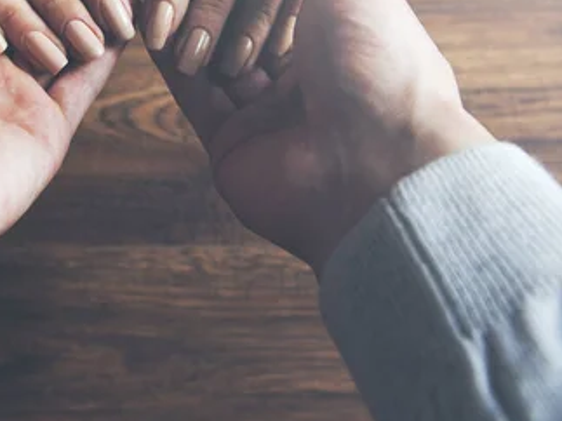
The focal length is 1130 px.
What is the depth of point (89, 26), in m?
0.519
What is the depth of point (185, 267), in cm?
56.8
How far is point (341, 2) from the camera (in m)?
0.466
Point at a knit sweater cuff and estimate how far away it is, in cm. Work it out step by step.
Position in the image: (453, 265)
Opposite edges: (338, 345), (561, 188)
Size in the image = √((561 − 338)² + (345 − 188)²) = 273 px
True size ≈ 9.5 cm
Depth = focal length × true size / size in the image = 1130 × 9.5 / 273 = 39.3 cm
